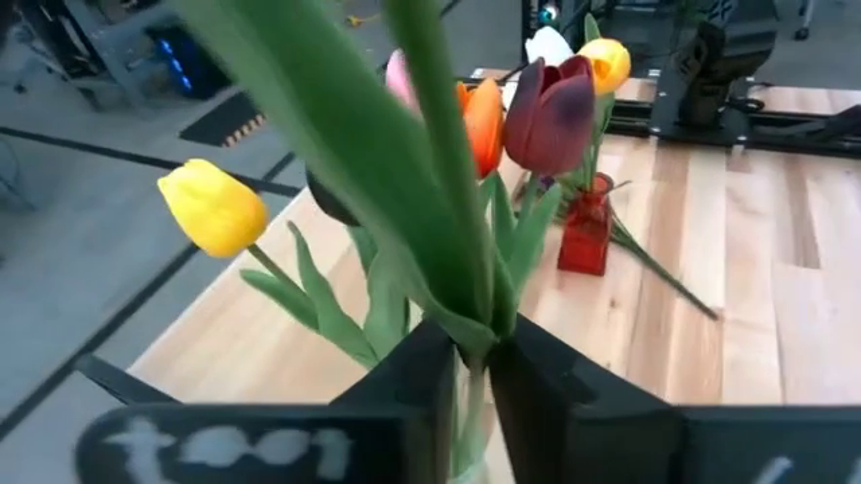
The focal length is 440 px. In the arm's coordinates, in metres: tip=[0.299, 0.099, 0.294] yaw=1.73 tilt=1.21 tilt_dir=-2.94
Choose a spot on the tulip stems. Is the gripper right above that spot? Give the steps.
Tulip stems: pixel (472, 289)
Going straight down, the gripper lands at: (473, 322)
Gap right in the picture ≈ 0.001 m
Gap up in the picture ≈ -0.007 m, after correcting for the viewing angle (in raw pixels, the point is above the landing spot)
Picture right, in the arm's axes = (cos(yaw), sin(yaw)) = (cos(1.73), sin(1.73)) = (-0.159, 0.987)
Picture up, in the arm's axes = (-sin(yaw), cos(yaw)) = (-0.987, -0.159)
Move = gap right × picture right + gap up × picture up = 0.001 × (-0.159, 0.987) + (-0.007) × (-0.987, -0.159) = (0.007, 0.002) m
New position = tip + move = (0.299, 0.099) + (0.007, 0.002) = (0.306, 0.101) m
Length of the move = √(0.007² + 0.002²) = 0.007 m
Lined up (within 0.02 m)? 0.007 < 0.02, so yes
